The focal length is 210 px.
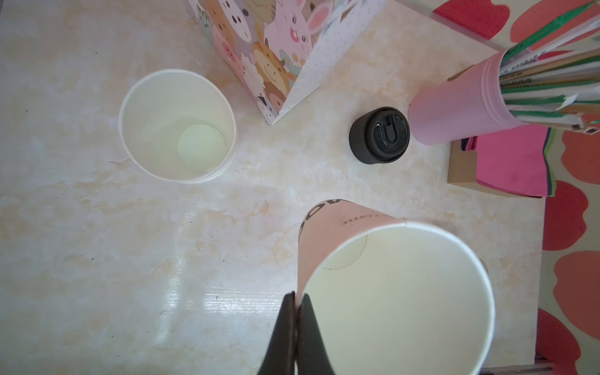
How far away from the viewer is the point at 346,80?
394 millimetres

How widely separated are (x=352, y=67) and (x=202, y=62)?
0.869 ft

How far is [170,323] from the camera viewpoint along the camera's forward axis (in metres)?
0.309

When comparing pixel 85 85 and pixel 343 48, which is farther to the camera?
pixel 85 85

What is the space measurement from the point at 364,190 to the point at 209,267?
0.969 ft

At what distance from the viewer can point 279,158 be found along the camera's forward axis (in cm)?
35.7

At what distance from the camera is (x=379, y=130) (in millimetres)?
340

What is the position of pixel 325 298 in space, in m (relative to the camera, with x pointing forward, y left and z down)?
(0.148, -0.021, 0.076)

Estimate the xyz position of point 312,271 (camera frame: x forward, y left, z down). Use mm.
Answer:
(83, -7, 33)

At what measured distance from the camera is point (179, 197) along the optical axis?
1.033 ft

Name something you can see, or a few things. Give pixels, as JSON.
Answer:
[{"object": "tilted white paper cup", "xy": [389, 292]}]

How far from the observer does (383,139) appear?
0.343m

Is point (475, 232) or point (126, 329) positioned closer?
point (126, 329)

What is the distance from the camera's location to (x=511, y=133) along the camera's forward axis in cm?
44.0

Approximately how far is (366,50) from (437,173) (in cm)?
28.1

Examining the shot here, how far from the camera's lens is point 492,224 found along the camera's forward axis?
494 mm

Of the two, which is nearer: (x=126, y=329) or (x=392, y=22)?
(x=126, y=329)

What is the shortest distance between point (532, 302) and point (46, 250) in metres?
0.976
